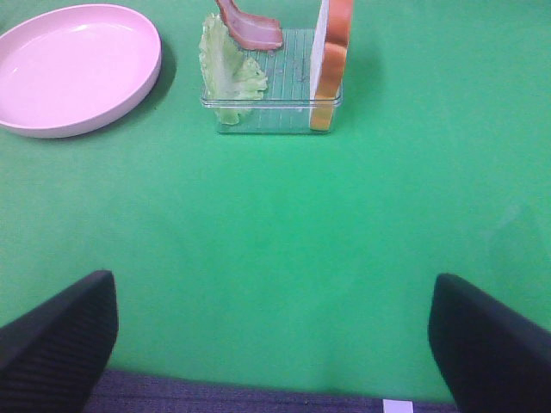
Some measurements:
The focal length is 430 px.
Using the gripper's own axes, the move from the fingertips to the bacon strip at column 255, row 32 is 1.4 centimetres left, 6.6 centimetres up and 41.6 centimetres forward.
